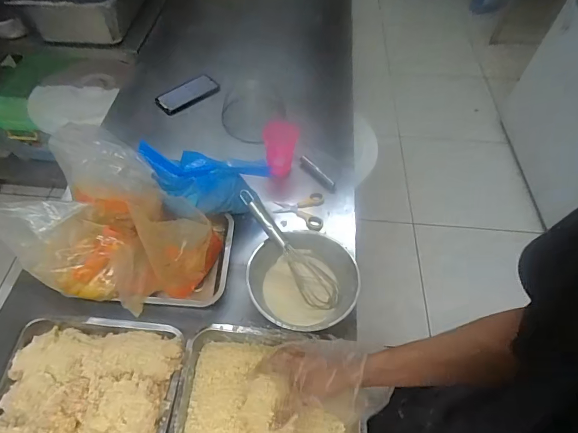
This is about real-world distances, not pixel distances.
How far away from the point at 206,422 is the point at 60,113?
1343 millimetres

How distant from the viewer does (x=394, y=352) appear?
0.473m

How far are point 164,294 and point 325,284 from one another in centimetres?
29.9

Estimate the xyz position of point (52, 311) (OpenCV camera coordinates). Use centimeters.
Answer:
(-45.6, 18.2, 72.0)

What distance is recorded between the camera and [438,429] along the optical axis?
1.654 feet

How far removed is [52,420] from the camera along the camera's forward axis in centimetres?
54.2

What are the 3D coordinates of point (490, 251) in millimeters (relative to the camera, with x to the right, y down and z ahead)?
(909, 159, 1842)

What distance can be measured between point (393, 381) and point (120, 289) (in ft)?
1.563

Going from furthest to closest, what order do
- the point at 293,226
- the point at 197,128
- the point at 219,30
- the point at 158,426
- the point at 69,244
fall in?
the point at 219,30 > the point at 197,128 > the point at 293,226 > the point at 69,244 > the point at 158,426

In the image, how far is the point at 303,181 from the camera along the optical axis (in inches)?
36.73

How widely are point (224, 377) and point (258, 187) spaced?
0.426m

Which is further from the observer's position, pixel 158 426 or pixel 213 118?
pixel 213 118

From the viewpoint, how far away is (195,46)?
4.566ft

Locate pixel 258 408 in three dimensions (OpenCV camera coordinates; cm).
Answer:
(-4.0, 24.9, 50.3)

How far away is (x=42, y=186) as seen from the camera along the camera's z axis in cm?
209.5

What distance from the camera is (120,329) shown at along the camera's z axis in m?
0.643

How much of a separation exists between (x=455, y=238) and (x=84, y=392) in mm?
1697

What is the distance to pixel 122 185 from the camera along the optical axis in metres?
0.688

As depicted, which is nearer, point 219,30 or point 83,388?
point 83,388

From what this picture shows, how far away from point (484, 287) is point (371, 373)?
162.0 cm

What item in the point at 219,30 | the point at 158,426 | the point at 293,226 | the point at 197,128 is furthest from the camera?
the point at 219,30

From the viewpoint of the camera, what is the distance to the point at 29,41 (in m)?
1.373

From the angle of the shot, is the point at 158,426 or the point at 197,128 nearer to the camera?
the point at 158,426
